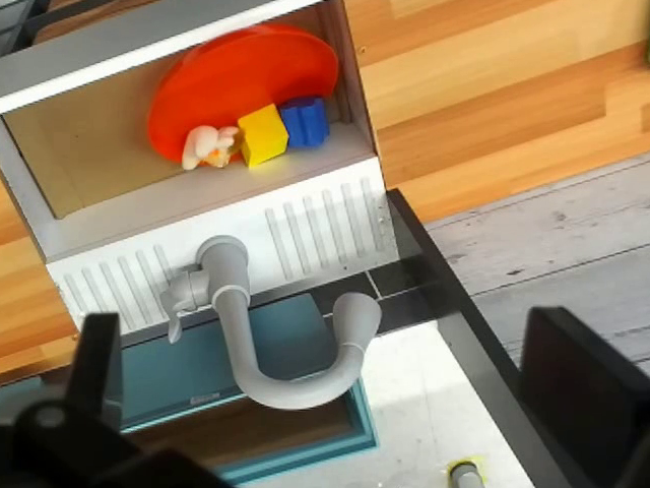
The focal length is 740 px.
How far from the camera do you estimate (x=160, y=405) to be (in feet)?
2.17

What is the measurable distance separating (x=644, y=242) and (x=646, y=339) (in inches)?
4.34

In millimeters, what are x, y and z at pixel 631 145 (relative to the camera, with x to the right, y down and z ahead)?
(282, -92, 762)

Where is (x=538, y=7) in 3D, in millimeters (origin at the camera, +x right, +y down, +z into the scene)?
(175, -198, 668)

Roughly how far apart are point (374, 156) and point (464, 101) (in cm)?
9.1

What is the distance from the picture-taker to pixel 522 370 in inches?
6.77

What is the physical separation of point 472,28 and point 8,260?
0.47 metres

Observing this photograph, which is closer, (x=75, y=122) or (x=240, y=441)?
(x=240, y=441)

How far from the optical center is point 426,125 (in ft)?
2.30

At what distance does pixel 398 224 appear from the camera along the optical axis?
2.389 feet

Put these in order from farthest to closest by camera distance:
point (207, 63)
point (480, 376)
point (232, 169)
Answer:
point (232, 169) → point (207, 63) → point (480, 376)

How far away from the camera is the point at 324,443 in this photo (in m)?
0.63

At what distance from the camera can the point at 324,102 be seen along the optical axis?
2.406ft

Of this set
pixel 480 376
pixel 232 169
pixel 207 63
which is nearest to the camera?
pixel 480 376

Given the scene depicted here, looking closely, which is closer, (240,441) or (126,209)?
(240,441)

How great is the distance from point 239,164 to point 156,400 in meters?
0.25

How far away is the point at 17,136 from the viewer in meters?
0.70

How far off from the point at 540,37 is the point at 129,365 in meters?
0.47

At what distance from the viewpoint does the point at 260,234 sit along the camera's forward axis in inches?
28.42

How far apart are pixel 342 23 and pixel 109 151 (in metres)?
0.26

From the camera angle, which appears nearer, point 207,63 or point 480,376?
point 480,376

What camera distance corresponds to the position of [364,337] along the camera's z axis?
0.62 metres

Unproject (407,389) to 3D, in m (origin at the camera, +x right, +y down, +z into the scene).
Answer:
(0.078, 0.142, 0.746)
